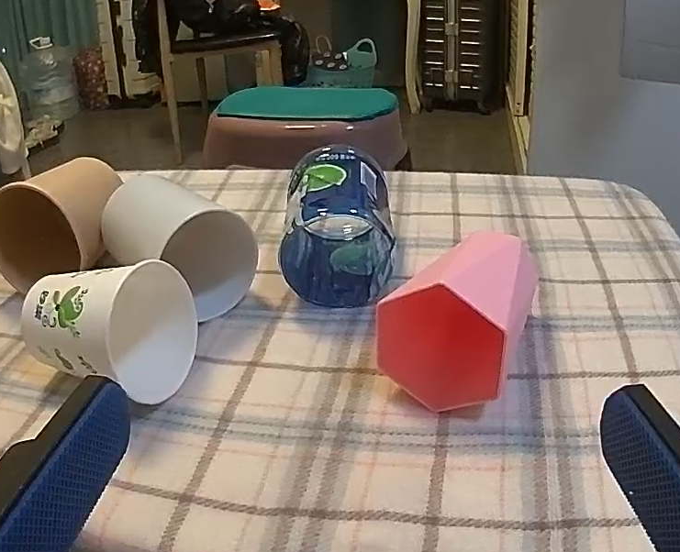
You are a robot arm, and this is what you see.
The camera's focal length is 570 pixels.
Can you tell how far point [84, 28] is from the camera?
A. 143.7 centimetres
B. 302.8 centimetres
B

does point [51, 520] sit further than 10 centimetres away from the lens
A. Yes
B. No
B

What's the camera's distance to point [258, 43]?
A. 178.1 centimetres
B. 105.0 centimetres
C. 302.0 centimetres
A

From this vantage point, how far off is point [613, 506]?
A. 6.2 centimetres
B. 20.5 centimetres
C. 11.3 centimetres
B

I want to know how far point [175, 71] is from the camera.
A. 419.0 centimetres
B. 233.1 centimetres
B

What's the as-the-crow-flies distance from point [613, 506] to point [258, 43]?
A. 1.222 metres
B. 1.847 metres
B

